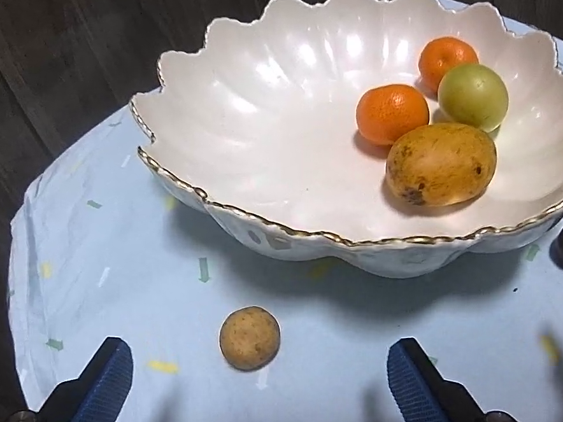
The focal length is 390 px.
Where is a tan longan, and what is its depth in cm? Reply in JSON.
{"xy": [250, 338], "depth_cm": 16.0}
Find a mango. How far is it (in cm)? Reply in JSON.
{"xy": [441, 172], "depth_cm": 17.5}
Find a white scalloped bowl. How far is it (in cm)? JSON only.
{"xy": [263, 111], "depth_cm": 28.3}
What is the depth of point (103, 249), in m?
0.236
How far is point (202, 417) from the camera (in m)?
0.159
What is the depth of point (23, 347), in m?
0.197
